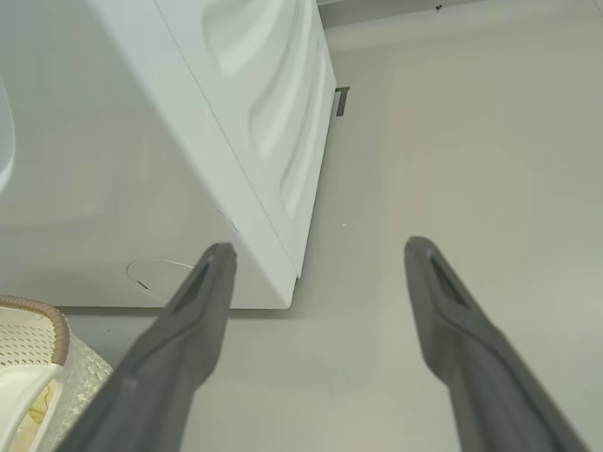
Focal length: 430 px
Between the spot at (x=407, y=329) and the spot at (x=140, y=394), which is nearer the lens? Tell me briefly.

I'd say the spot at (x=140, y=394).

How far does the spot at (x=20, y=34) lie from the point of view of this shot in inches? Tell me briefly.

That's 10.3 inches.

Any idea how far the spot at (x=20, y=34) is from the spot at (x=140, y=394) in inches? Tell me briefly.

They're about 10.8 inches apart.

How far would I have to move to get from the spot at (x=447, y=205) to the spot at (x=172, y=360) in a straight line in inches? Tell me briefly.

roughly 21.6 inches

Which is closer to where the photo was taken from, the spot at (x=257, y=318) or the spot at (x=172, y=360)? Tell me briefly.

I'd say the spot at (x=172, y=360).

